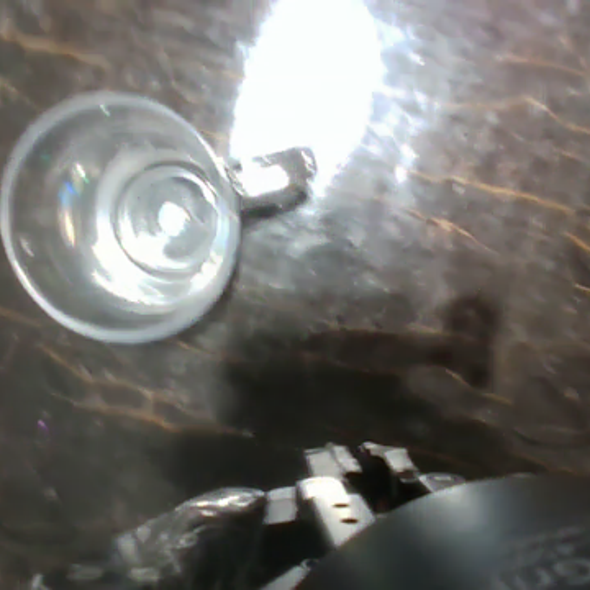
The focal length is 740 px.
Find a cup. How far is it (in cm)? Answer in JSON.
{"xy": [123, 204], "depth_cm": 40.7}
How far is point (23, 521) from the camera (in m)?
0.44
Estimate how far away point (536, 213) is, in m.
0.40
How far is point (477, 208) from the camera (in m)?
0.40
